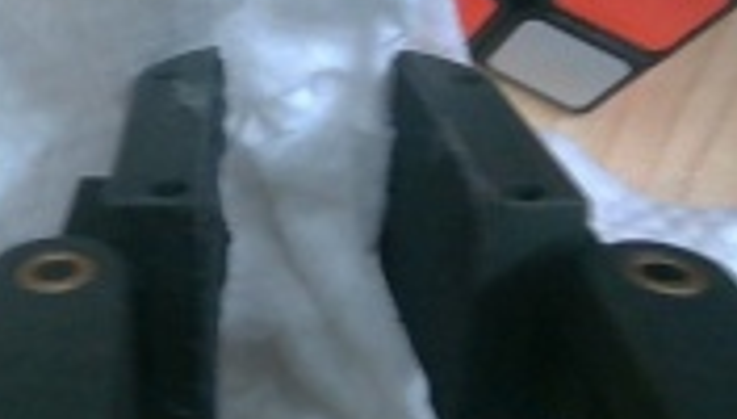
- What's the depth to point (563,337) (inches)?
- 2.6 inches from the camera.
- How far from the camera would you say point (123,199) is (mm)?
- Roughly 63 millimetres.
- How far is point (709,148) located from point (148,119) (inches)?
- About 3.6 inches apart.
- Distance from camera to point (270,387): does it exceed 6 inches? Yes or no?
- No
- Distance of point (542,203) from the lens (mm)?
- Approximately 65 millimetres.
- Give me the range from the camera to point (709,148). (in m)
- 0.136 metres from the camera.
